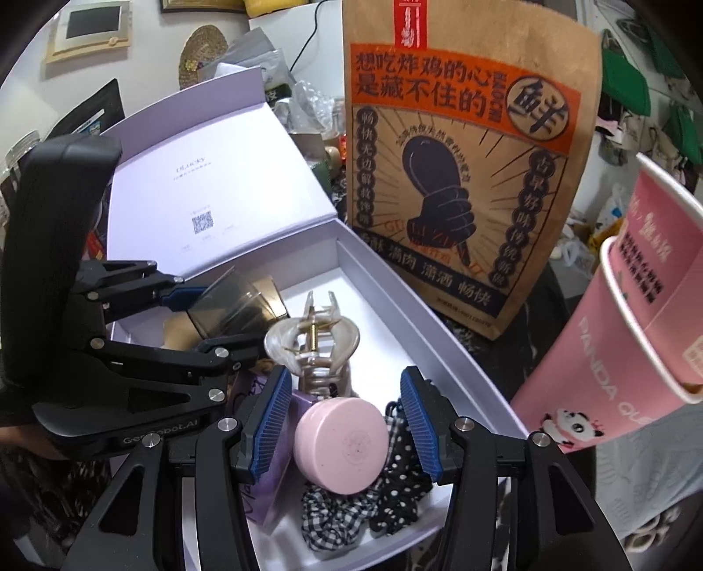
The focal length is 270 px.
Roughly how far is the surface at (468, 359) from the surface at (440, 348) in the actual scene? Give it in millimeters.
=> 24mm.
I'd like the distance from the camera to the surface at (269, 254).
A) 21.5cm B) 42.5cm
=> A
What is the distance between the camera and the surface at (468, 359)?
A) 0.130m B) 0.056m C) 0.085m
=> A
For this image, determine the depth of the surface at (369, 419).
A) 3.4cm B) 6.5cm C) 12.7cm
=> C
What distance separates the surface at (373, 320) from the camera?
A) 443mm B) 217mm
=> B
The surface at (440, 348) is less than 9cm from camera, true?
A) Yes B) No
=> B
